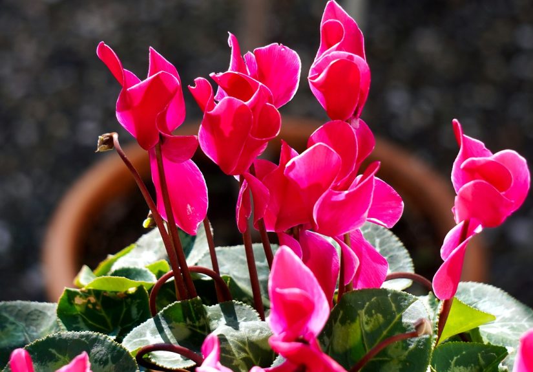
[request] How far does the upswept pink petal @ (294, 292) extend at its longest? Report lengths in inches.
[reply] 1.2 in, roughly.
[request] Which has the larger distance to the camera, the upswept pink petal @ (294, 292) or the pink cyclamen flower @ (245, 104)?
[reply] The pink cyclamen flower, by depth.
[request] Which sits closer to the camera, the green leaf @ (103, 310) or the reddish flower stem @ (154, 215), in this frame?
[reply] the reddish flower stem
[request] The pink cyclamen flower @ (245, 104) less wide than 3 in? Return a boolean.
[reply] True
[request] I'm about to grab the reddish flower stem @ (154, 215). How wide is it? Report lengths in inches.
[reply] It's about 0.1 in across.
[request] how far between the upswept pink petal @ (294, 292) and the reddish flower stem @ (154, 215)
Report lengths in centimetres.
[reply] 12.0 cm or so.
